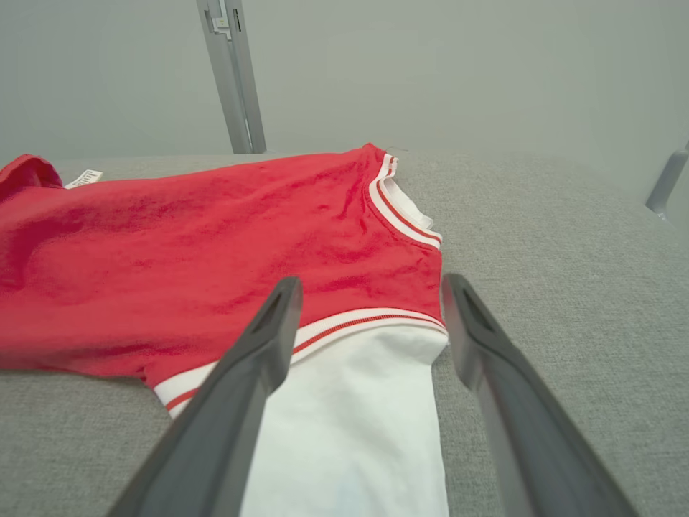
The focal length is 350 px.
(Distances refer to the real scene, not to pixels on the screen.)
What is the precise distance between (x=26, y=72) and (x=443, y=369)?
0.930 meters

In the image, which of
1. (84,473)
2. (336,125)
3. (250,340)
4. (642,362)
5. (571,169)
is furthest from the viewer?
(336,125)

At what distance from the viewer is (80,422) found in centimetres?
17.7

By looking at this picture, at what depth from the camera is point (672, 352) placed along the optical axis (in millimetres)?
196

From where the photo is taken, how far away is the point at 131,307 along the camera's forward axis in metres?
0.213

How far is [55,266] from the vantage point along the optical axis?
0.770 ft

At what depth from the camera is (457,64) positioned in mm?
668

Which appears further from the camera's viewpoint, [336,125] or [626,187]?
[626,187]

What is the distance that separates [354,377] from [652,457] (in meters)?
0.144

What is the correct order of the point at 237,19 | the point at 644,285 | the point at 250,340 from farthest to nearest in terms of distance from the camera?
1. the point at 237,19
2. the point at 644,285
3. the point at 250,340

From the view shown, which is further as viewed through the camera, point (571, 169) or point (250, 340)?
point (571, 169)

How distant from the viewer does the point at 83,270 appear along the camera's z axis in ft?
0.772

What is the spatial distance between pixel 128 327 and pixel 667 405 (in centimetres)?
28.8

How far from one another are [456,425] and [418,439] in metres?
0.023

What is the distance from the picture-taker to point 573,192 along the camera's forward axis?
0.351 meters

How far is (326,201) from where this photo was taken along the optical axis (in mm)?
297

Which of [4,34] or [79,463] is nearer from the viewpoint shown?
[79,463]

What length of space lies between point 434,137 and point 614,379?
0.660 m

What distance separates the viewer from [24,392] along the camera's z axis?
189 mm

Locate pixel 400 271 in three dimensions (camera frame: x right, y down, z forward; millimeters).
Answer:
(37, 8, 233)

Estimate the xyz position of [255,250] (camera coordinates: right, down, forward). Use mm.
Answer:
(-61, -5, 250)

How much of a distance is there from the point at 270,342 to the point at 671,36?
0.955 m

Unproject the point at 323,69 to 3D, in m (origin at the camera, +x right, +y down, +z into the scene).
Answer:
(-0.040, -0.364, 0.680)
